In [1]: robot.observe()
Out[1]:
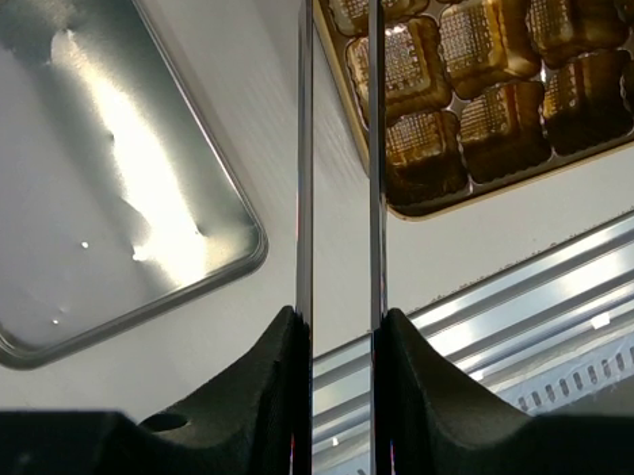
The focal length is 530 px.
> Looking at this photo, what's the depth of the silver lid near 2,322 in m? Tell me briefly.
Roughly 0.335 metres from the viewpoint.
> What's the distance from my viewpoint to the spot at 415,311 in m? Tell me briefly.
About 0.350 metres.
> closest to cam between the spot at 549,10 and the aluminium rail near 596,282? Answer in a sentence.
The spot at 549,10 is closest.
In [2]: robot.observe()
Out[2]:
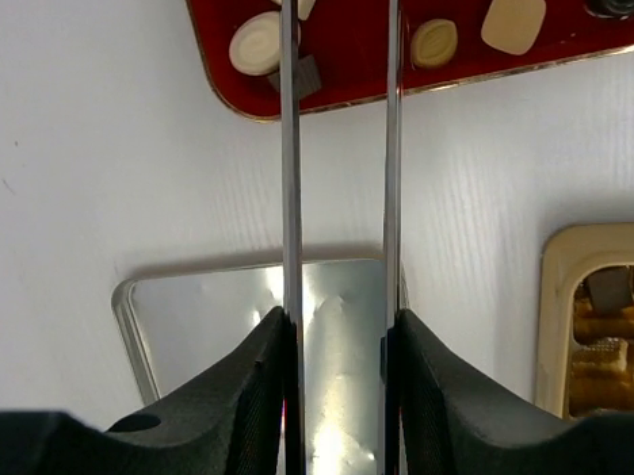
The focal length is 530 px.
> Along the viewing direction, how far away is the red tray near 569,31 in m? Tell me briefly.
Around 0.249 metres.
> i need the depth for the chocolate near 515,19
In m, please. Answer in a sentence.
It's roughly 0.243 metres from the lens.
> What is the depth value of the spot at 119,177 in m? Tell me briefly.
Looks like 0.323 metres.
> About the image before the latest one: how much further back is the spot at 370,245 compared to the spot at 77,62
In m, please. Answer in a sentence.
It's 0.046 metres farther away.
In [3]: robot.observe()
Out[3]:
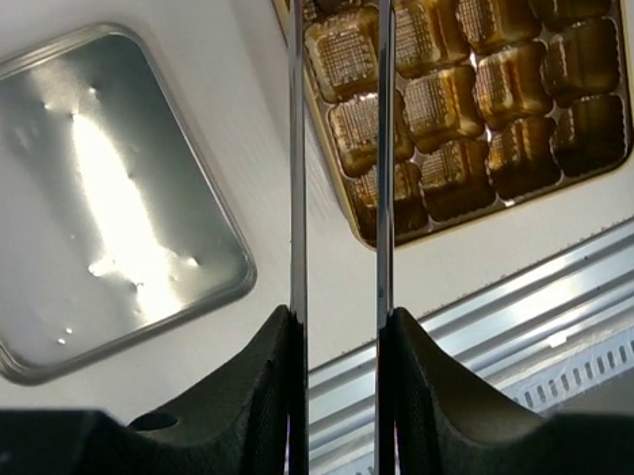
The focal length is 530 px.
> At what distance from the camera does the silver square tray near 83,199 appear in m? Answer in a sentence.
It's 0.344 metres away.
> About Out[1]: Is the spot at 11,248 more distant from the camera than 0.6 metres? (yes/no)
no
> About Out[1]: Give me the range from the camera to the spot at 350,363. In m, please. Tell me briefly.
About 0.361 metres.
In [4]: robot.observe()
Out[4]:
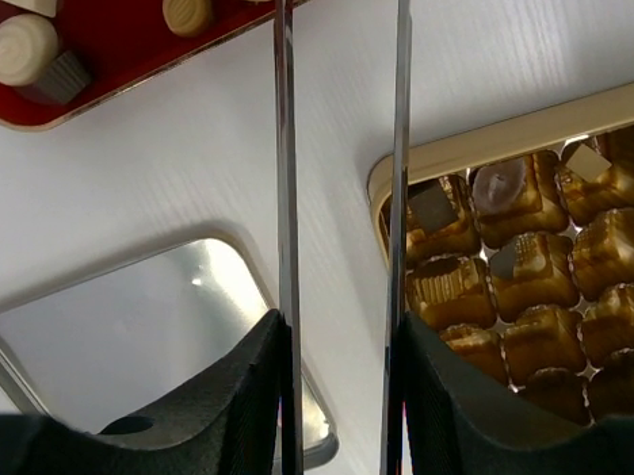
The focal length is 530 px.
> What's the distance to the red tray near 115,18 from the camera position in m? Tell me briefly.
Close to 0.270 metres.
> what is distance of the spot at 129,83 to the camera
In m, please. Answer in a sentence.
Its depth is about 0.265 metres.
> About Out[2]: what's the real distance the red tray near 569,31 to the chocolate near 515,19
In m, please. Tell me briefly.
Best guess: 0.030 metres.
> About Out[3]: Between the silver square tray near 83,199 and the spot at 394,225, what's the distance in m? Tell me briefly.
About 0.196 metres apart.
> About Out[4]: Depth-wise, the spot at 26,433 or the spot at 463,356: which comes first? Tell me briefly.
Going with the spot at 26,433.
